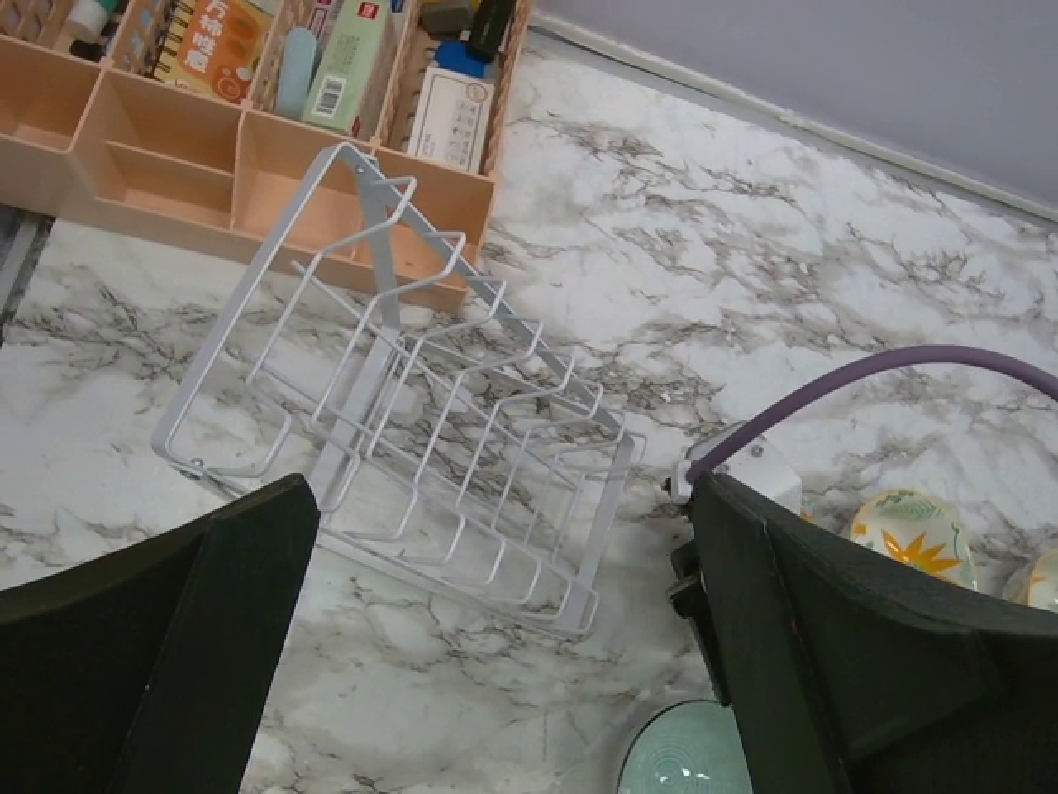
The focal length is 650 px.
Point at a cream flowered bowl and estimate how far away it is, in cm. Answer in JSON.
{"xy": [910, 540], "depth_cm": 53.2}
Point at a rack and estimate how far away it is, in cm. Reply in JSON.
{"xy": [414, 430], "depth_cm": 46.5}
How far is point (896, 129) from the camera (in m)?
0.661
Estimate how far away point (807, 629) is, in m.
0.086
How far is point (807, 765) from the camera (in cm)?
8.7
